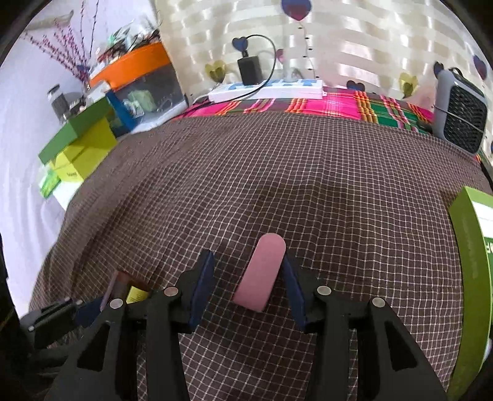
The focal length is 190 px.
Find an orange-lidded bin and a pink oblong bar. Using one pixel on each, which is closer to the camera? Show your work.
Orange-lidded bin: at (135, 64), depth ≈ 27.4 cm
Pink oblong bar: at (261, 271), depth ≈ 9.9 cm
Depths: 9.9 < 27.4
Closer to the camera: pink oblong bar
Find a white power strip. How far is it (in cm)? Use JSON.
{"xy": [267, 88], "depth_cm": 29.4}
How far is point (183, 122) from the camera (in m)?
0.307
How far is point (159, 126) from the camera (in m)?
0.335
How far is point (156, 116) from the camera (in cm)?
39.5
